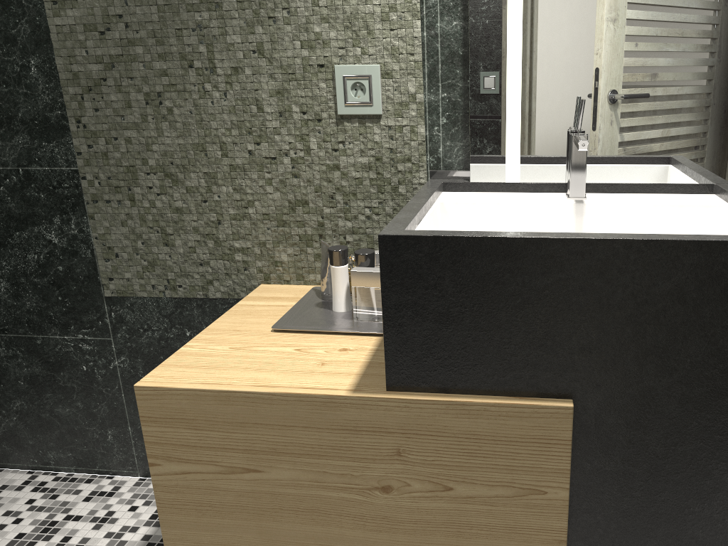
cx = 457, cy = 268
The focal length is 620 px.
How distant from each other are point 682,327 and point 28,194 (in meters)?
1.90

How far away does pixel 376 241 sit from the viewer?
5.91 ft

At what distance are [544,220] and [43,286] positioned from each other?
1.60 meters

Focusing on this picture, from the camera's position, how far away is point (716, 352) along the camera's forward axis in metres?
1.14

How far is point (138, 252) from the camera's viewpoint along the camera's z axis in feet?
6.23

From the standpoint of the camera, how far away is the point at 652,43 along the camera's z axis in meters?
1.52

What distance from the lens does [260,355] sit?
55.4 inches

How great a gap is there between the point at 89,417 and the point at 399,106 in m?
1.51

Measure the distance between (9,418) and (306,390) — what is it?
1.56 m

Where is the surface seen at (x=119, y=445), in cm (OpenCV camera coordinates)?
(-116, 61, 213)

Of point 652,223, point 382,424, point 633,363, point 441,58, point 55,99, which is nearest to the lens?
point 633,363

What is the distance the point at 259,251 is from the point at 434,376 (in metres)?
0.87

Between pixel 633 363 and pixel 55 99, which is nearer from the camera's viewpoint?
pixel 633 363

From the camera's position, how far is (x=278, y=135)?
5.71 feet

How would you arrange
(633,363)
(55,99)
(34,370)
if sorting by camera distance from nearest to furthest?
(633,363) < (55,99) < (34,370)

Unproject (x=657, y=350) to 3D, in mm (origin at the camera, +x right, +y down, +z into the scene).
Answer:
(370, 151, 1150)

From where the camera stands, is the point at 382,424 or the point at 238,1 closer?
the point at 382,424

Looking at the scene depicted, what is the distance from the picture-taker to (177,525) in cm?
138

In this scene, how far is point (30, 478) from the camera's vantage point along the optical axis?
2.17 meters

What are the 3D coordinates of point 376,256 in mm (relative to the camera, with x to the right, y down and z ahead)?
(-213, -32, 1638)

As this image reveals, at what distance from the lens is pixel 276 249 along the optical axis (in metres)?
1.84

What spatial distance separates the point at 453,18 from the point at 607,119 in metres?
0.47

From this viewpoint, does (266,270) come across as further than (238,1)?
Yes
